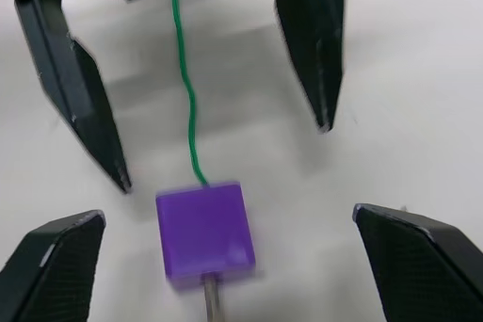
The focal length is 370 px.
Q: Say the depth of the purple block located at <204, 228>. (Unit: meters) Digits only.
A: 0.118
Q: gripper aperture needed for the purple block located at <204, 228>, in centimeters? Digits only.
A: 2.8
